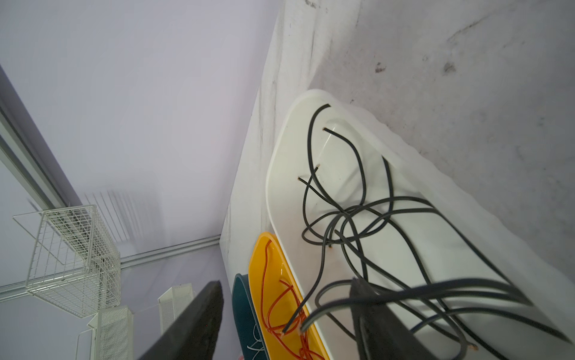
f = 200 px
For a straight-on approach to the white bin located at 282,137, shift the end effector 0.0 cm to the right and 2.1 cm up.
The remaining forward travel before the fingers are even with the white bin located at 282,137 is 15.2 cm.
